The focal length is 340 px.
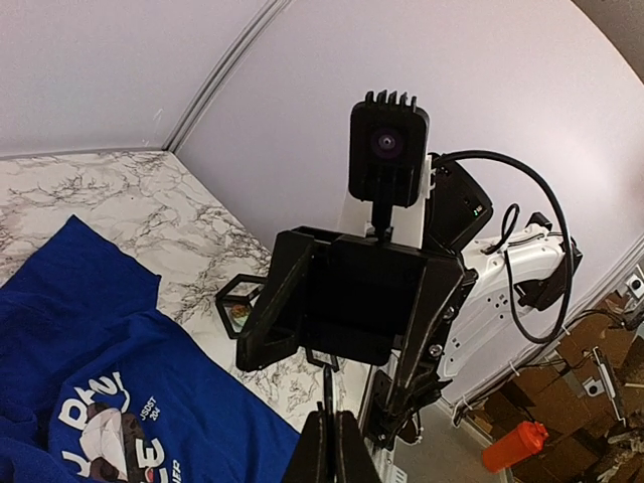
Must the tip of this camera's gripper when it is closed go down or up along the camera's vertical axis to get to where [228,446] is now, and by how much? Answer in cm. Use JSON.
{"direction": "down", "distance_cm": 17.8}

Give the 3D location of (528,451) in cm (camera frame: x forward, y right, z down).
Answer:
(64.3, 50.0, 50.7)

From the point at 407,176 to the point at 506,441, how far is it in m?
0.862

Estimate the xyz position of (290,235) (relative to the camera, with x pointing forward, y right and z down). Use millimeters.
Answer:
(176, -20, -6)

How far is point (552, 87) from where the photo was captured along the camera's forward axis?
57.0cm

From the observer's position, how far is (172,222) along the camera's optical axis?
1.917ft

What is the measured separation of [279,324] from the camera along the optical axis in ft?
0.557

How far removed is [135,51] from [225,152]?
1.144ft

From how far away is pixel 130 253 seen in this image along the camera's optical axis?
17.92 inches

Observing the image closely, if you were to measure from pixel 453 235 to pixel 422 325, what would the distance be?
13.3 cm

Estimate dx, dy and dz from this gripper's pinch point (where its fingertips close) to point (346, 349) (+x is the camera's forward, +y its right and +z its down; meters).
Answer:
(0.094, 0.009, 0.004)

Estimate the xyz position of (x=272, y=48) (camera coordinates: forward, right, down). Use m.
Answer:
(0.700, -0.134, -0.470)

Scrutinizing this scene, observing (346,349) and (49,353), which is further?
(49,353)

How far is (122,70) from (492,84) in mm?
737

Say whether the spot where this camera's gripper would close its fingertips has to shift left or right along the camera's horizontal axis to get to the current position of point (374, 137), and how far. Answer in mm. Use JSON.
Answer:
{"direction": "right", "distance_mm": 21}

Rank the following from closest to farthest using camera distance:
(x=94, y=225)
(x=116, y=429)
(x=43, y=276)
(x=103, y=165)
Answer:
(x=116, y=429), (x=43, y=276), (x=94, y=225), (x=103, y=165)

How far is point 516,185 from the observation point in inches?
25.56

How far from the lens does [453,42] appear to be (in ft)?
1.981

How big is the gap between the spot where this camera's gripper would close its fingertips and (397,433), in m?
0.564

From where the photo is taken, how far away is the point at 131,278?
41.8 centimetres

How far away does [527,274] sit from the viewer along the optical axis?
14.03 inches

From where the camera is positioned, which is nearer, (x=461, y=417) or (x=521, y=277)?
(x=521, y=277)

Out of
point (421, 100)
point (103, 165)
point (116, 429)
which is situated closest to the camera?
point (116, 429)

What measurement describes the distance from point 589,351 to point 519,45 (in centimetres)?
76.0

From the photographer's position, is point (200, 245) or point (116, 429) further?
point (200, 245)

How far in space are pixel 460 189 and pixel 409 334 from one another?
5.76 inches

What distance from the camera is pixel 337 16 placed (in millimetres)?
647
